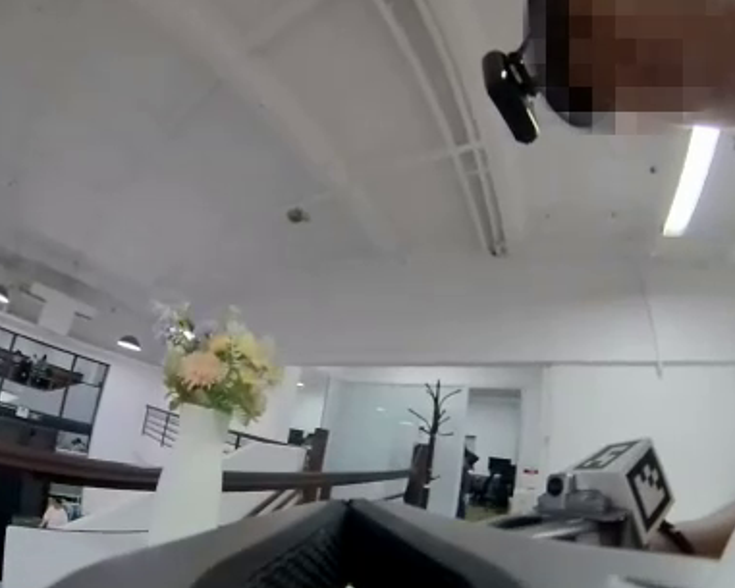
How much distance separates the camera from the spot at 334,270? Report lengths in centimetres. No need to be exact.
412 centimetres

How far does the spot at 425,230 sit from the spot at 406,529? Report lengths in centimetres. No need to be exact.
343 centimetres

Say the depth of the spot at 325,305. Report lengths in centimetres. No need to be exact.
392 centimetres

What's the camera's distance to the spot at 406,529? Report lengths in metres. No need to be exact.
0.07 metres

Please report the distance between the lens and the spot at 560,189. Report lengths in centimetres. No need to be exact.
242 centimetres

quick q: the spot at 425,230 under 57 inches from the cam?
no

